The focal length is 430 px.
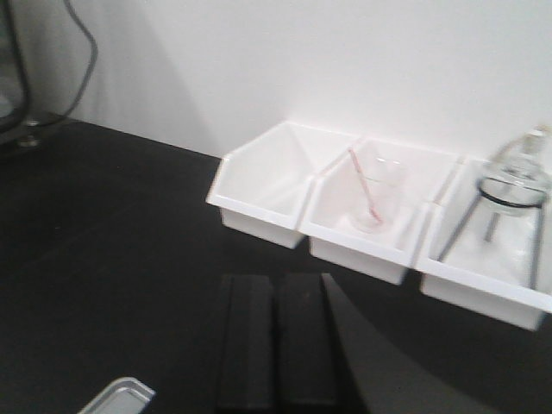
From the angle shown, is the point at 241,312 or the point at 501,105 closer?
the point at 241,312

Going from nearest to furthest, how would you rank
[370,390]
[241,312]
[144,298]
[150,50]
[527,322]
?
[370,390] < [241,312] < [527,322] < [144,298] < [150,50]

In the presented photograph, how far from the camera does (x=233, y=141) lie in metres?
0.877

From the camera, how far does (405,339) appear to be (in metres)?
0.485

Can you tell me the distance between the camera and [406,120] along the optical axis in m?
0.671

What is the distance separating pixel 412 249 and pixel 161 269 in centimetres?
33.5

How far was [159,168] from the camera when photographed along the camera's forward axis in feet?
2.864

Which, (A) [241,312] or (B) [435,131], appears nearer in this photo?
(A) [241,312]

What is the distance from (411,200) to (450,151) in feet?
0.309

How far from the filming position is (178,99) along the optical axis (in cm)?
90.8

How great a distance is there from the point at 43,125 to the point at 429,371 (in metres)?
0.980

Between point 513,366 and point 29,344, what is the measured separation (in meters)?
0.528

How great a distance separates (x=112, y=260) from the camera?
61.6cm

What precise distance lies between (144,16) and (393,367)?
92.6cm

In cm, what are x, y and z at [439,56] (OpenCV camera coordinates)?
(23.1, -19.4, 60.8)

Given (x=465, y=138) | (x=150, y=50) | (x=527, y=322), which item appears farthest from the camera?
(x=150, y=50)

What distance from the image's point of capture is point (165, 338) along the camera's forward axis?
1.606ft

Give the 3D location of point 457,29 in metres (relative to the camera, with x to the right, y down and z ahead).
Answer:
(0.245, -0.222, 0.583)

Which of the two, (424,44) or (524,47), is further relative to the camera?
(424,44)

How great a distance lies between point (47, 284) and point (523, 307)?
58.5cm

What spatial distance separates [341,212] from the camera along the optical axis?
0.669m

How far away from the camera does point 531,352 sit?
0.469 metres

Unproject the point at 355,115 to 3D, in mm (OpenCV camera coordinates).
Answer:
(133, -130, 711)
